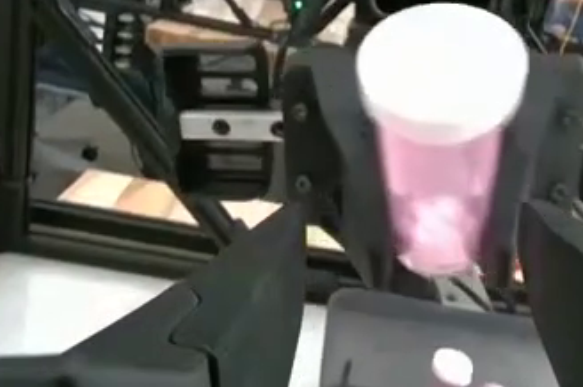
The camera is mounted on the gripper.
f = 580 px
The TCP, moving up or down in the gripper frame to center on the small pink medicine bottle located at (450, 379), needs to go 8.7 inches down.
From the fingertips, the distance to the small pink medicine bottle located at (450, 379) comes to 11.7 inches.
